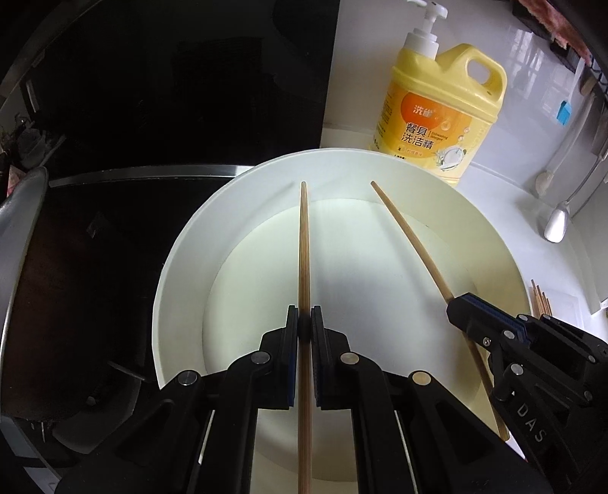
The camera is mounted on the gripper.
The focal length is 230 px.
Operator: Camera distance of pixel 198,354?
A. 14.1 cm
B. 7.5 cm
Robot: A
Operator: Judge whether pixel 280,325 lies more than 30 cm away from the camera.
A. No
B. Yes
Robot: A
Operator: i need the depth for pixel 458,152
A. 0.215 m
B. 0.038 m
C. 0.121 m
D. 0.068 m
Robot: A
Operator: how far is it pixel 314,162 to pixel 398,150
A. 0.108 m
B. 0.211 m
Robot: A
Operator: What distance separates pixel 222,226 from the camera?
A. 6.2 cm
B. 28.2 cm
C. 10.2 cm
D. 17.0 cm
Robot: D
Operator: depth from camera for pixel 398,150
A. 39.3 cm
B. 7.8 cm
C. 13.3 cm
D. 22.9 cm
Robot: D
